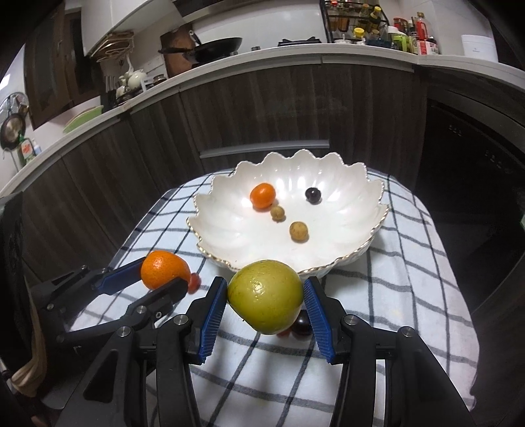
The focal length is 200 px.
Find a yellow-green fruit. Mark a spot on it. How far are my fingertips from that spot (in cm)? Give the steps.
Where the fingertips would meet: pixel (267, 282), depth ≈ 12.9 cm
Yellow-green fruit: pixel (265, 301), depth ≈ 10.1 cm
Ahead = object depth − fingertip depth = 10.1 − 12.9 = -2.8 cm
Right of the fingertips ≈ -0.1 cm
Down from the fingertips ≈ 0.2 cm
Total distance = √(ahead² + right² + down²) = √((-2.8)² + (-0.1)² + 0.2²) = 2.8 cm
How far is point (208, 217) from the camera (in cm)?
30.4
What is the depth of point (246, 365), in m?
0.17
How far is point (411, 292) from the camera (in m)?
0.18
